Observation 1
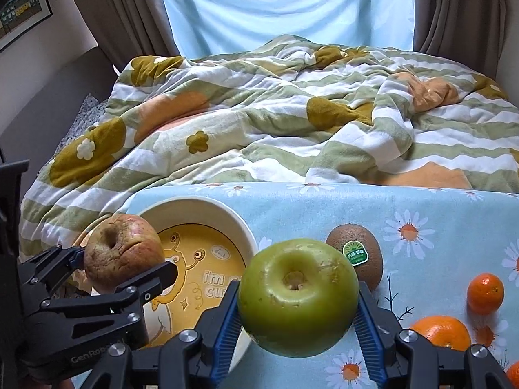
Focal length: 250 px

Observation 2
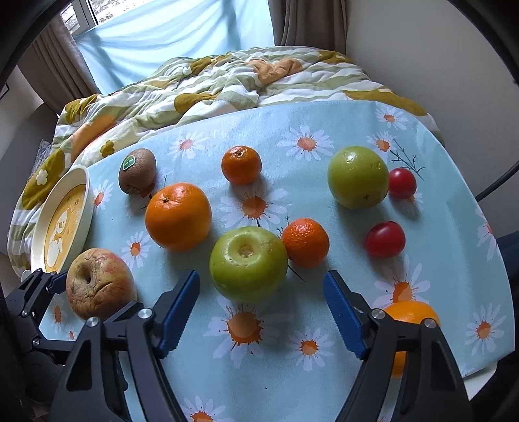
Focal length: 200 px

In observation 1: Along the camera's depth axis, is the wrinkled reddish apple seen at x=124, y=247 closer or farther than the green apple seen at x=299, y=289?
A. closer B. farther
B
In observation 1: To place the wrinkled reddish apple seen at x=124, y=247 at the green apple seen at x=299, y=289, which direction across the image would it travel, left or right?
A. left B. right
B
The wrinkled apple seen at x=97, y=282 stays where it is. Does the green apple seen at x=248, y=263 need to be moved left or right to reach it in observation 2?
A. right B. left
B
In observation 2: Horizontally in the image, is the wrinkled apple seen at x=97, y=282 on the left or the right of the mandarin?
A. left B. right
A
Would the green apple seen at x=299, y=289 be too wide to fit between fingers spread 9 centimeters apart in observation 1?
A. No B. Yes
A
